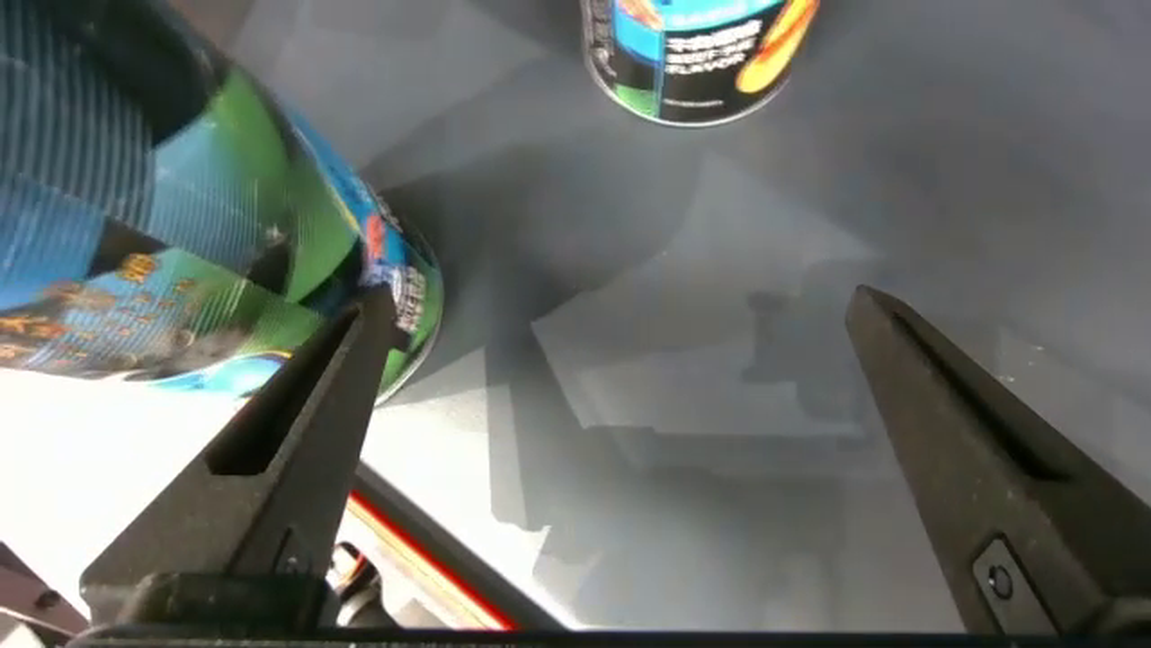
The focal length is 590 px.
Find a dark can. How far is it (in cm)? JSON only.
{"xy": [689, 56], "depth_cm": 14.0}
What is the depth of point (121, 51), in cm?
6.5
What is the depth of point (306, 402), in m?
0.084
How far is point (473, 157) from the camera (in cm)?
16.9
